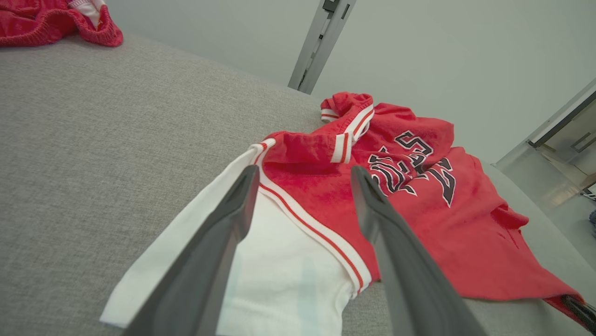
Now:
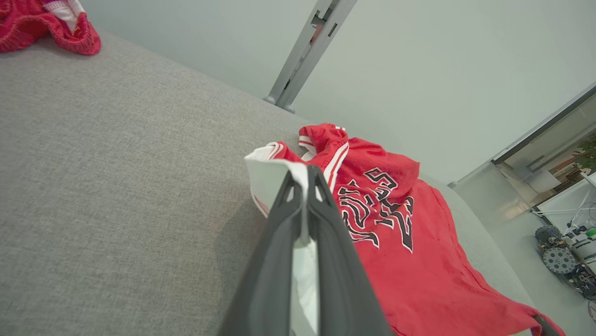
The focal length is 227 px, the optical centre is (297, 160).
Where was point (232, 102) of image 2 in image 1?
[250, 83]
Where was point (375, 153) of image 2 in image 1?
[404, 117]
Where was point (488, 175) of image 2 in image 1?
[529, 159]
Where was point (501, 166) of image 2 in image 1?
[541, 149]
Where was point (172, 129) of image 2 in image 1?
[193, 104]
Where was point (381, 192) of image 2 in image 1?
[415, 157]
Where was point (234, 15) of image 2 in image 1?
[246, 10]
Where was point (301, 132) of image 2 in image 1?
[322, 106]
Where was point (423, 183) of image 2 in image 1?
[461, 150]
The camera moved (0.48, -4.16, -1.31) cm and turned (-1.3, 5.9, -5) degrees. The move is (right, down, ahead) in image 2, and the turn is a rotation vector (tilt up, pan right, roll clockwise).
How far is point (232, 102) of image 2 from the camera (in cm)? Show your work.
Match in image 1: (250, 83)
Lens distortion: small
Corrected for the turn = (250, 83) rotated by (1.3, -5.9, 5) degrees = (232, 70)
Shift in y = 70 − 102 = -32 px
Pixels from centre = 70 − 160 = -90 px
Depth = (focal length × move down − pixels from centre × move ahead) / shift = (227 × (-4.16) − (-90) × (-1.31)) / (-32) = (-944.32 − 117.9) / (-32) = -1062.22 / (-32) = 33.2 cm
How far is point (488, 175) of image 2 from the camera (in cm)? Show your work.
Match in image 1: (529, 159)
Lens distortion: too large to triangulate
Depth ≈ 305.9 cm
